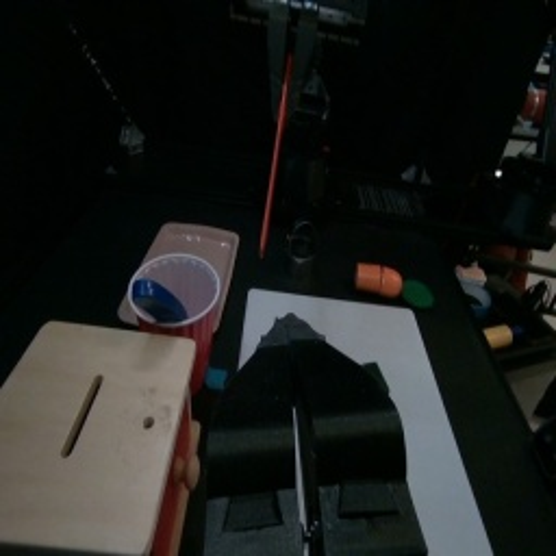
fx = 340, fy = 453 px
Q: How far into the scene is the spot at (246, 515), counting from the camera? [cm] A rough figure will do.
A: 7 centimetres
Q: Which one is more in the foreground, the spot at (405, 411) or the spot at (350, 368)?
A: the spot at (350, 368)
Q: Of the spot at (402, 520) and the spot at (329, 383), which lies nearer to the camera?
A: the spot at (402, 520)
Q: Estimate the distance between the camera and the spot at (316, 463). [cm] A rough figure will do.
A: 7 centimetres
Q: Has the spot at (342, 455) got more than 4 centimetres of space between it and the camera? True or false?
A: true
